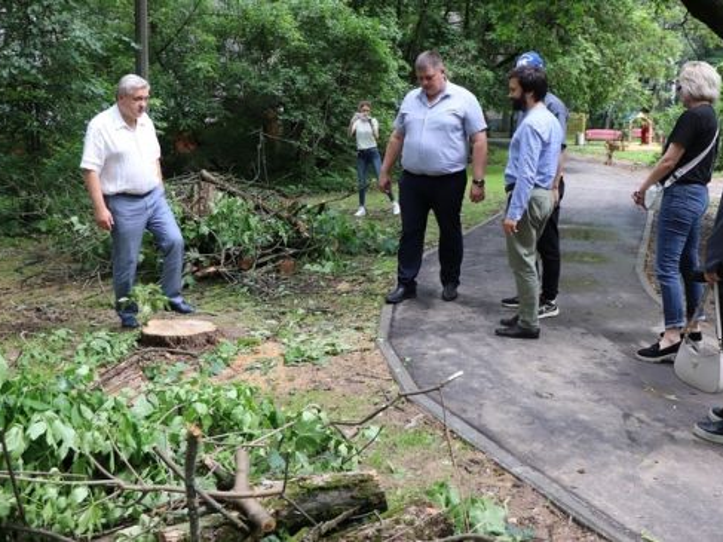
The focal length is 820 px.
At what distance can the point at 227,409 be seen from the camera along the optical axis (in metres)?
3.82

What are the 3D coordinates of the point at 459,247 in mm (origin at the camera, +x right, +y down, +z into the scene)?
(838, -203, 7013)

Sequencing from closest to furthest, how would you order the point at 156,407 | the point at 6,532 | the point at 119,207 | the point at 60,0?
the point at 6,532
the point at 156,407
the point at 119,207
the point at 60,0

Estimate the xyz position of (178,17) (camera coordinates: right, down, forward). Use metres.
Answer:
(-3.42, -4.76, 15.38)

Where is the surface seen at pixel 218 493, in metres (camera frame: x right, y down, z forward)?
(-0.46, 0.73, 2.67)

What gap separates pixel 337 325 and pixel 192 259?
2293mm

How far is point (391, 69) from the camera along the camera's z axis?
56.2 ft

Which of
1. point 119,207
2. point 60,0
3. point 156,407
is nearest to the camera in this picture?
point 156,407

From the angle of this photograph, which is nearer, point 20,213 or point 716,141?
point 716,141

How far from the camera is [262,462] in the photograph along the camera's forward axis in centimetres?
350

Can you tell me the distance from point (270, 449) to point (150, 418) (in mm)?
583

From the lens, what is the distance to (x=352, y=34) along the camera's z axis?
1650 cm

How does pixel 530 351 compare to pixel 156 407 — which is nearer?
pixel 156 407

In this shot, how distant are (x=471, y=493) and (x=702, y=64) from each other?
3140 mm

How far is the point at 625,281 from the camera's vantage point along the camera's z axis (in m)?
8.02

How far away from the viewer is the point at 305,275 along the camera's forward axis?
26.9ft

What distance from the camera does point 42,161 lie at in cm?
1188

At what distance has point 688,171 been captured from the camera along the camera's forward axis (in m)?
5.20

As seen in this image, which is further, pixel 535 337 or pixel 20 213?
pixel 20 213

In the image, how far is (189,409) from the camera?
3733mm

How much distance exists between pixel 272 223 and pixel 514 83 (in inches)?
142

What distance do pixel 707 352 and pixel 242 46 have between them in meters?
13.6

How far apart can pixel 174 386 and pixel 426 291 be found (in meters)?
3.66
